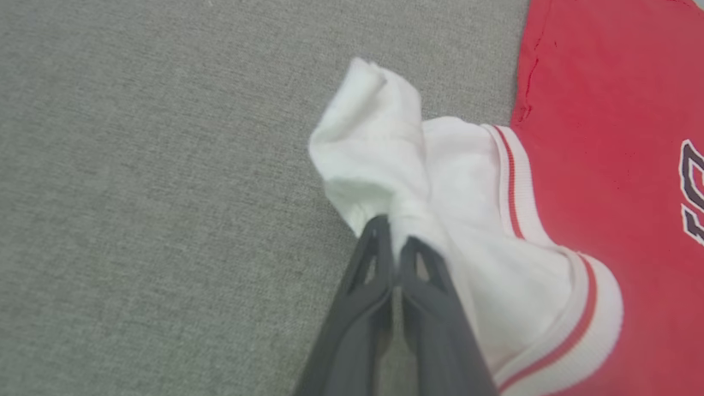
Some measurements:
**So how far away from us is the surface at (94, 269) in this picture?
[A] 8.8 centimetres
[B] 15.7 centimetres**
[B]

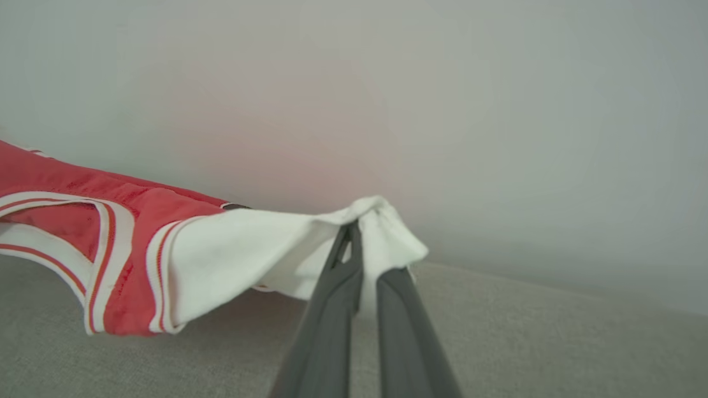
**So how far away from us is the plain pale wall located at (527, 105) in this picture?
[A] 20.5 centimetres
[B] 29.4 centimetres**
[B]

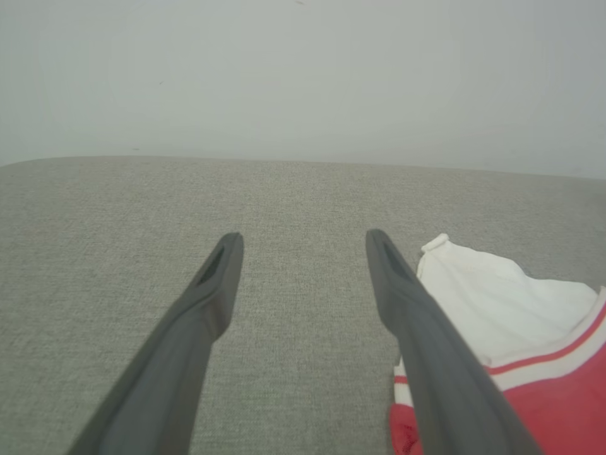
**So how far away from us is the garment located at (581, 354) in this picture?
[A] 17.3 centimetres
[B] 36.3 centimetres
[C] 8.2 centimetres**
[A]

